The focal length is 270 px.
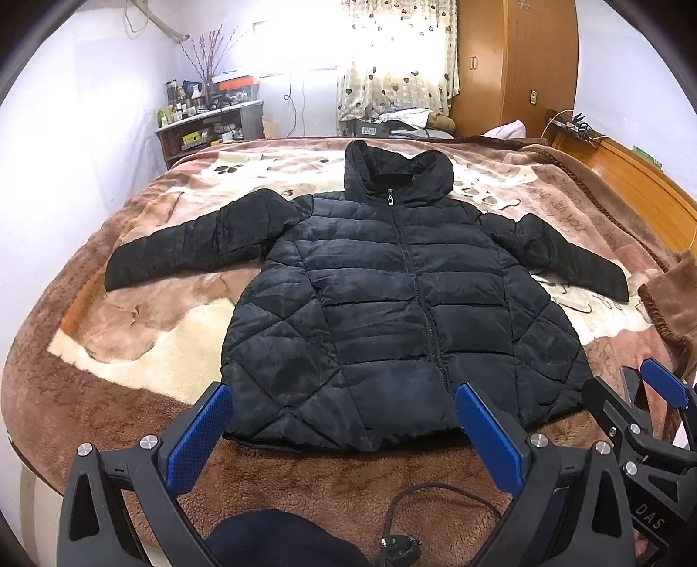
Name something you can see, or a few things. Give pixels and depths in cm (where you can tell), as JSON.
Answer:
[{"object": "wardrobe", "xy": [514, 66]}, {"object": "black cable", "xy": [435, 485]}, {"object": "black hooded puffer jacket", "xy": [392, 305], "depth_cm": 34.5}, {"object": "cluttered shelf", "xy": [205, 127], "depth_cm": 143.6}]

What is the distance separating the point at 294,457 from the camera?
236 mm

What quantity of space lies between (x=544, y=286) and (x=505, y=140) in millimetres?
1032

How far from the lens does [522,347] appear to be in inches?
12.19

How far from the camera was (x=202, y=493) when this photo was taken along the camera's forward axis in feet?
0.65

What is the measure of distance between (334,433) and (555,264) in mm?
517

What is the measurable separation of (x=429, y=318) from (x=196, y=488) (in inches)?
13.60

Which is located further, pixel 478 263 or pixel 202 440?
pixel 478 263

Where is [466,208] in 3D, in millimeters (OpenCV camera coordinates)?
(278, -223, 550)

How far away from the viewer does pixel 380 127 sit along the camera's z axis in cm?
153.6

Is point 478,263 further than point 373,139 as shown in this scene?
No

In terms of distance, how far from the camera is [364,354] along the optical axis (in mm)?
308

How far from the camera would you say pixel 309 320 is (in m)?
0.34

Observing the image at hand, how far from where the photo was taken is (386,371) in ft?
0.95

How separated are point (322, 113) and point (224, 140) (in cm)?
77.7

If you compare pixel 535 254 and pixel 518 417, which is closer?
pixel 518 417

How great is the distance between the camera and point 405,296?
35.8cm

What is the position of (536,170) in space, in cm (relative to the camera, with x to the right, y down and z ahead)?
(74.4, -52.5, 75.5)
